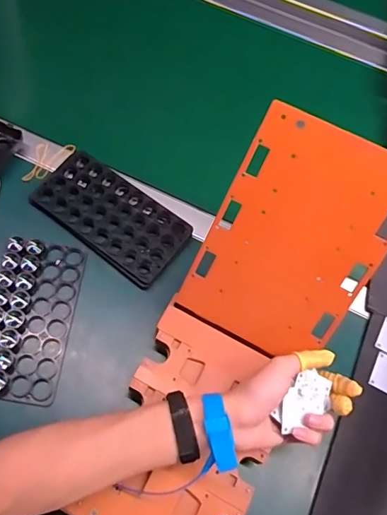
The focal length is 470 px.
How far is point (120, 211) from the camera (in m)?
0.595
